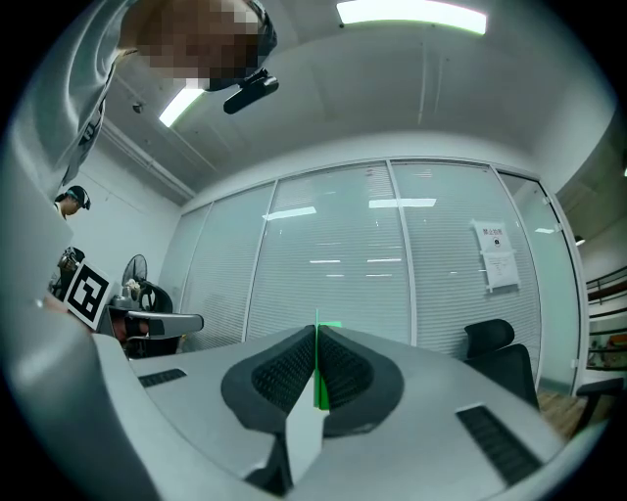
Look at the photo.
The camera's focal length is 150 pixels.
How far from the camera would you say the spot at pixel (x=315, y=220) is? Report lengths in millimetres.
Somewhere near 1233 millimetres.
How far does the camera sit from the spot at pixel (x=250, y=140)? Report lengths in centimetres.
I'd say 239 centimetres.
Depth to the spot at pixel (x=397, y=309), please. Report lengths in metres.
That's 0.79 metres.
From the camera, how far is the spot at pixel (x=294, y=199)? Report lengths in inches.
56 inches from the camera.
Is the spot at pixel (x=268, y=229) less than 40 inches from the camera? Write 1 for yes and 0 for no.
0
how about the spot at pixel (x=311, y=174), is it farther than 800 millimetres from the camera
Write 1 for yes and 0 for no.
1
